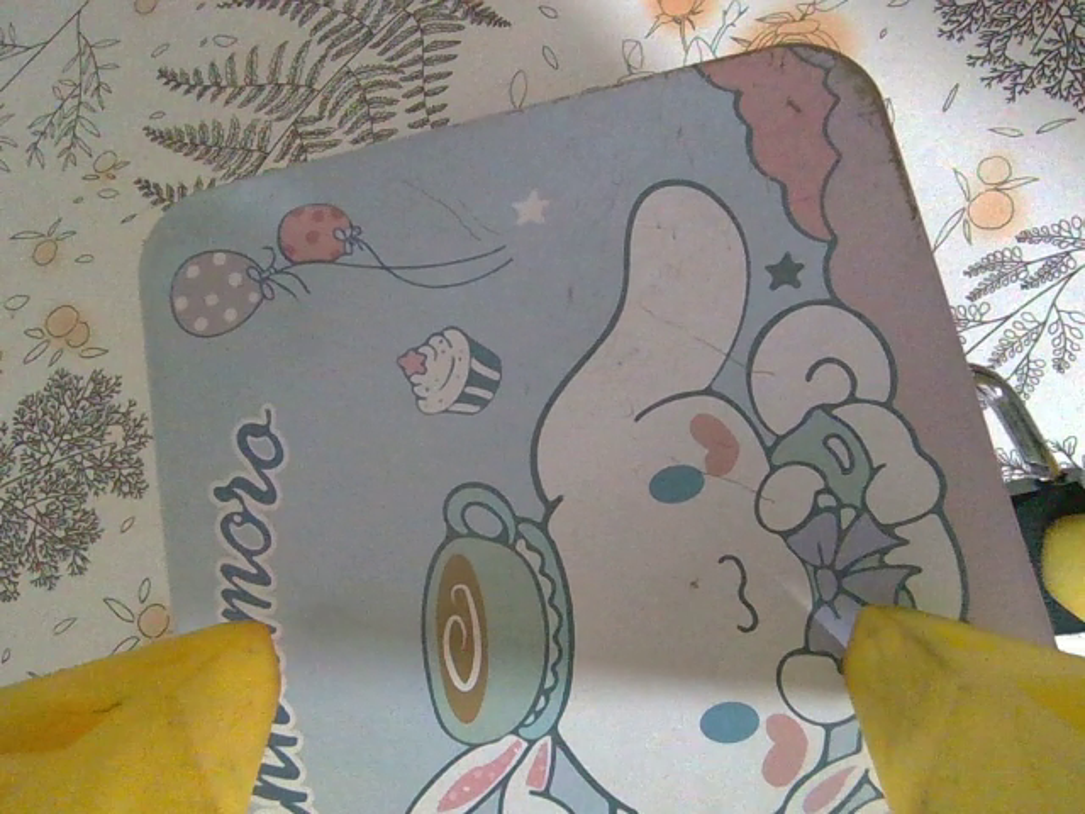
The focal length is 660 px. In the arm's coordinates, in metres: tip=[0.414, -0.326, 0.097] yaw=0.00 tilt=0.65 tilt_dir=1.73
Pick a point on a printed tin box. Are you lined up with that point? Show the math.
Printed tin box: at (558, 458)
Spot straight below the gripper: (563, 646)
Gap right in the image ≈ 0.000 m
Gap up in the image ≈ 0.027 m
Image right, in the arm's axes = (cos(yaw), sin(yaw)) = (cos(0.00), sin(0.00)) = (1.000, 0.000)
Image up, in the arm's axes = (-sin(yaw), cos(yaw)) = (0.000, 1.000)
Move = gap right · image right + gap up · image up = 0.000 · (1.000, 0.000) + 0.027 · (0.000, 1.000) = (0.000, 0.027) m
Target = tip + move = (0.414, -0.326) + (0.000, 0.027) = (0.414, -0.299) m
Distance to move = √(0.000² + 0.027²) = 0.027 m
Lined up (within 0.02 m)? 0.027 ≥ 0.02, so no
